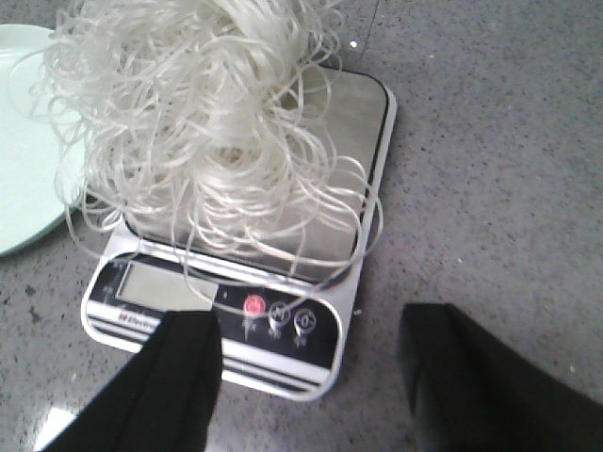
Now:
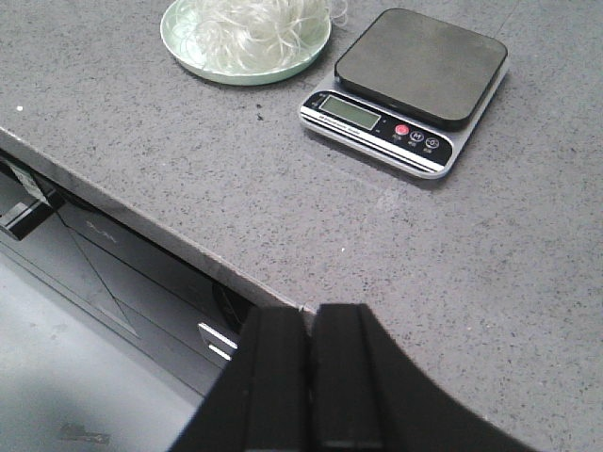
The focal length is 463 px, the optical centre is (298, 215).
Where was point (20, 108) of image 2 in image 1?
out of view
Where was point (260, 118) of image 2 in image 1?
[36, 317]
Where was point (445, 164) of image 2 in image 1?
[331, 364]
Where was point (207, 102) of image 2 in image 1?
out of view
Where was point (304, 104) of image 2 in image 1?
[92, 293]
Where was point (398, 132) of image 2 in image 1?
[249, 313]
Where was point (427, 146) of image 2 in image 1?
[298, 331]
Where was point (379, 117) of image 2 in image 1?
[215, 288]
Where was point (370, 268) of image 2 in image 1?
out of view
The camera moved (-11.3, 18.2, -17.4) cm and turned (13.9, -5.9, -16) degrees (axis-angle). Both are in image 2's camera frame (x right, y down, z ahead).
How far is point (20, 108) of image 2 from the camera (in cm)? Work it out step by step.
Same point in image 1: out of view, so can't triangulate
Estimated depth: about 44.9 cm
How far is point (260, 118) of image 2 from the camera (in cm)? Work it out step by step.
Same point in image 1: (36, 317)
Lens distortion: small
Without the rotation = (36, 317) rotated by (-13.9, 5.9, 16) degrees = (48, 359)
Disparity in y = 359 - 118 = 241 px
Pixels from centre = 359 - 215 = 144 px
Depth = (focal length * move down - pixels from centre * move ahead) / disparity = (463 * 18.2 - 144 * (-17.4)) / 241 = (8426.6 - (-2505.6)) / 241 = 10932.2 / 241 = 45.4 cm
